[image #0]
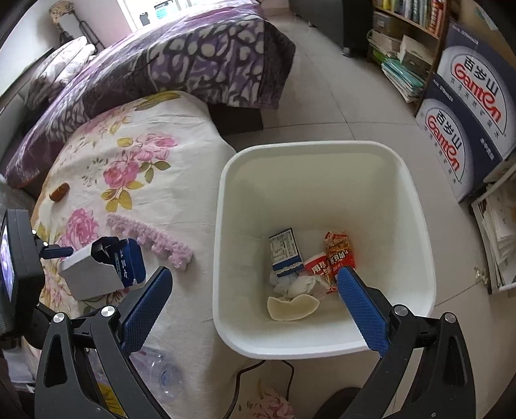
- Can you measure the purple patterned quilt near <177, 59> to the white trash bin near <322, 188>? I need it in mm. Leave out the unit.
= 419
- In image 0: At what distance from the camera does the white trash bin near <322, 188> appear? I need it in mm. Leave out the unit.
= 283
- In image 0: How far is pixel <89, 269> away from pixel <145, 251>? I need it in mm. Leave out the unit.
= 72
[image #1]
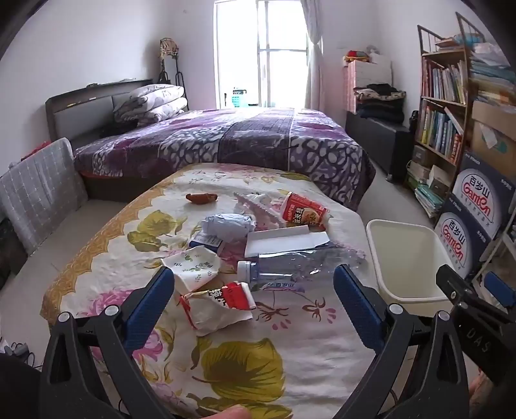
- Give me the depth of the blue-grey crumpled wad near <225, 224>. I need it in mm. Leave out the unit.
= 328
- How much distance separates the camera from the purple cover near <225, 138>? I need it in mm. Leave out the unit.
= 706
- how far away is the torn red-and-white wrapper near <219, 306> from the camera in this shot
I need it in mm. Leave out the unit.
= 207
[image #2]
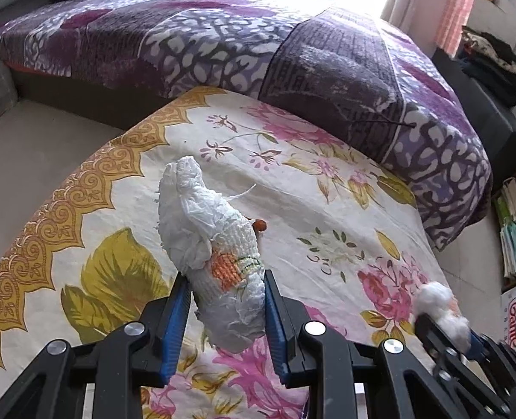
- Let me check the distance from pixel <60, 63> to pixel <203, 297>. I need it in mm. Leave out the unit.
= 827
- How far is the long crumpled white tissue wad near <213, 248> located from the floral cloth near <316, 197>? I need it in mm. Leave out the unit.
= 253
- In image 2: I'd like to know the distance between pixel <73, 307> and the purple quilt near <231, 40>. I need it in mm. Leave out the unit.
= 514
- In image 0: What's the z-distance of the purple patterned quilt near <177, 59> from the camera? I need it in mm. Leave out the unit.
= 342
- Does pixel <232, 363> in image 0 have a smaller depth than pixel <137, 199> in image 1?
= yes
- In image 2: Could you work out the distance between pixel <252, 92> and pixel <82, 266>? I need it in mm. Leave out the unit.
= 403
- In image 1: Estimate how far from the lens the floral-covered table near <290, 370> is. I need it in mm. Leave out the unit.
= 176
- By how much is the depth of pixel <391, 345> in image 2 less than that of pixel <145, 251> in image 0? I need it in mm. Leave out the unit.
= 134
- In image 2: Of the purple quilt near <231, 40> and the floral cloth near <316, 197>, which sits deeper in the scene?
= purple quilt
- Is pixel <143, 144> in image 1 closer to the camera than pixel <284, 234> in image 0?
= no
